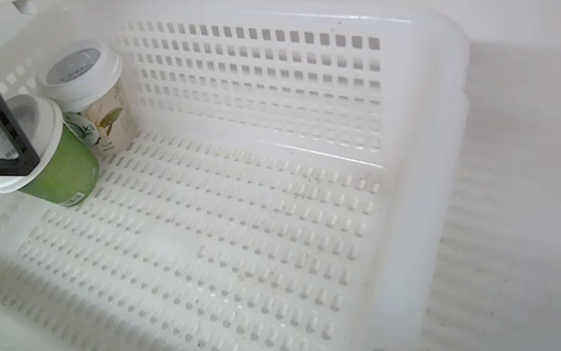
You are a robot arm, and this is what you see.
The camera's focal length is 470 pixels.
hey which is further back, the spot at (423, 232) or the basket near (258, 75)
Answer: The basket near (258, 75)
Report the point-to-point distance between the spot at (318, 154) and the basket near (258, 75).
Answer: Approximately 2.8 inches
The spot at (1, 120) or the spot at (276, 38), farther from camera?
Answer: The spot at (276, 38)
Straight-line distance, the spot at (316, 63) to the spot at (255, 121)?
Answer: Approximately 3.1 inches
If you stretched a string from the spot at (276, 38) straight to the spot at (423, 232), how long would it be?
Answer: Approximately 6.8 inches
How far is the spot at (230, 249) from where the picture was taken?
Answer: Approximately 13.1 inches
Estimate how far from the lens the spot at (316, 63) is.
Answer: Approximately 12.7 inches
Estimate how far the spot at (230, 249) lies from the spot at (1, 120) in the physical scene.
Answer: Approximately 6.8 inches
